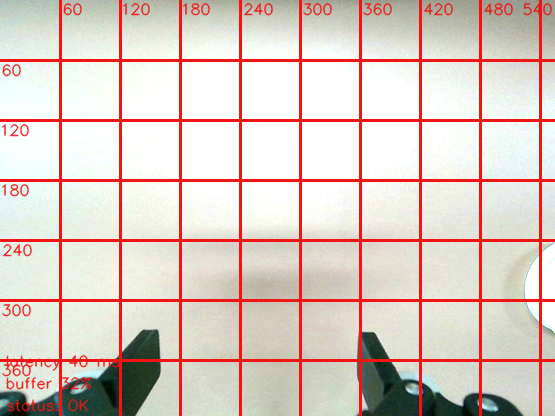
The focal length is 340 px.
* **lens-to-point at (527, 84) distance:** 55.6 cm
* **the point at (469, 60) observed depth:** 55.4 cm
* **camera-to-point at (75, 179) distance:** 59.7 cm
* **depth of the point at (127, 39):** 56.1 cm
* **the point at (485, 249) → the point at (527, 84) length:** 28.7 cm
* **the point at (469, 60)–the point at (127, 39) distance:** 57.3 cm
